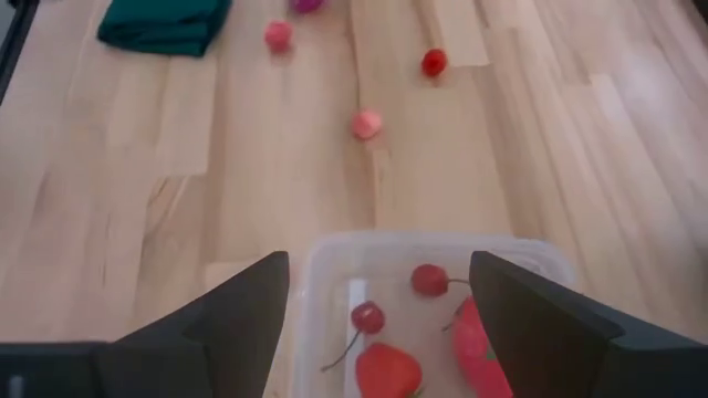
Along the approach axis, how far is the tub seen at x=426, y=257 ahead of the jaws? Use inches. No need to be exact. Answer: around 6 inches
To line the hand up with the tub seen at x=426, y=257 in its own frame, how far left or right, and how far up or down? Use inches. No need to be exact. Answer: 2 inches right, then 3 inches down
